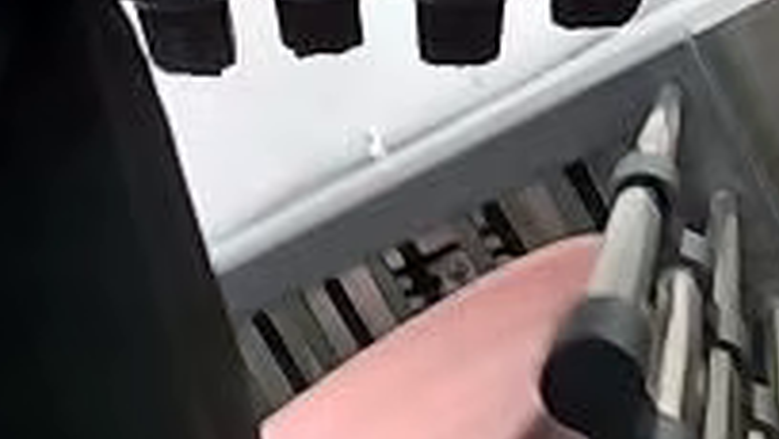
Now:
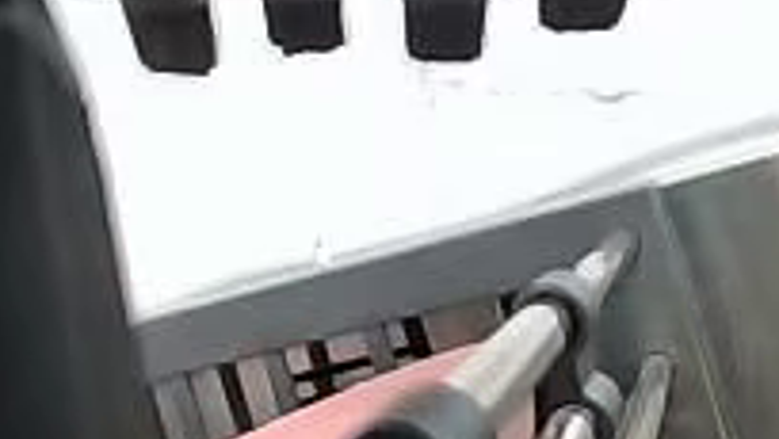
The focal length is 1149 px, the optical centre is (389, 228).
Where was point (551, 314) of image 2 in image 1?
[646, 198]
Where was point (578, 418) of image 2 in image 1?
[681, 274]
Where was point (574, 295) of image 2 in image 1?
[660, 175]
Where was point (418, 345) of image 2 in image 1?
[499, 224]
